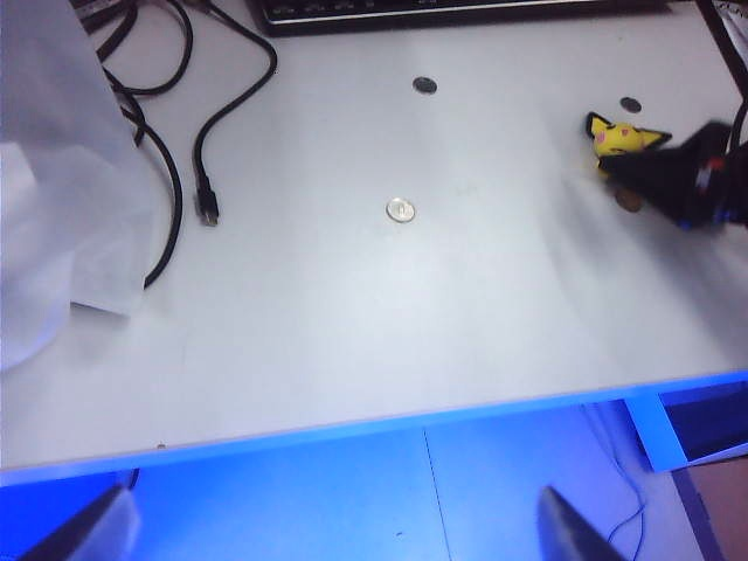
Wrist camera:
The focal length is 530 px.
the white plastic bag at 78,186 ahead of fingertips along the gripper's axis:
20.1 cm.
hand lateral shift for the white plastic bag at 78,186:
Left: 15.1 cm.
